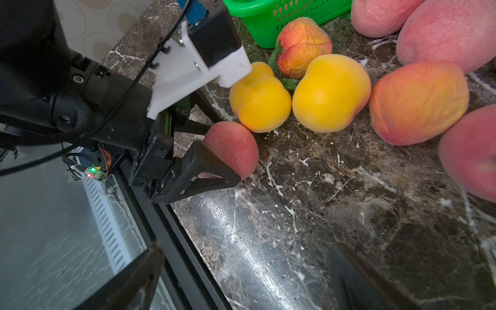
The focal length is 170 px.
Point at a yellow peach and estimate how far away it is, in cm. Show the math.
Pixel: (258, 102)
Opposite edges: (236, 116), (281, 83)
Size in pixels = √((281 - 236)² + (116 - 83)²) = 56 px
Physical size ≈ 6.5 cm
Distance = focal length · physical size / size in pixels = 170 · 6.5 / 56 = 19.7 cm
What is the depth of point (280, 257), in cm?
21.0
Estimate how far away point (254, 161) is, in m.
0.220
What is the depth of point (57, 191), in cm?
38.2
